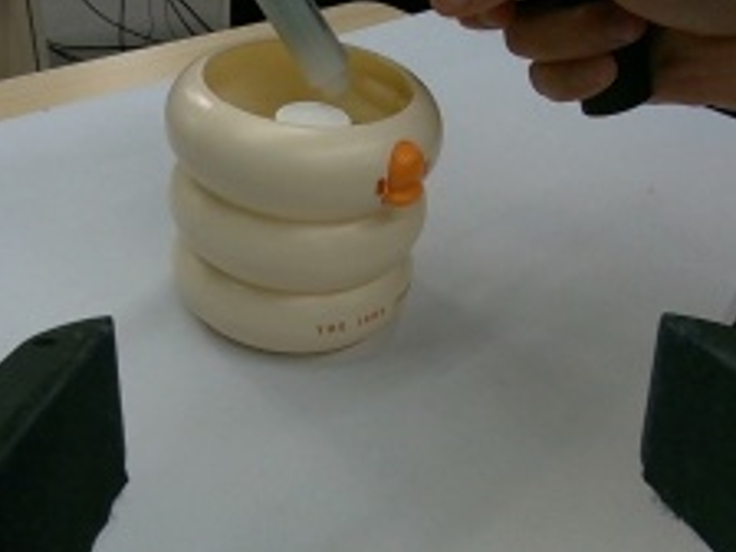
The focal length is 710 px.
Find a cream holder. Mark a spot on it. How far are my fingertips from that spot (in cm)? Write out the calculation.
Where the fingertips would meet: pixel (393, 346), depth ≈ 11.2 cm
Cream holder: pixel (297, 198), depth ≈ 23.5 cm
Forward = object depth - fingertip depth = 23.5 - 11.2 = 12.3 cm
Right of the fingertips ≈ -2.0 cm
Down from the fingertips ≈ -4.2 cm
Distance = sqrt(forward^2 + right^2 + down^2) = sqrt(12.3^2 + (-2.0)^2 + (-4.2)^2) = 13.2 cm
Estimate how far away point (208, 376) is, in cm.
27.6
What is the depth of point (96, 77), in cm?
51.5
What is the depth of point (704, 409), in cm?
8.5
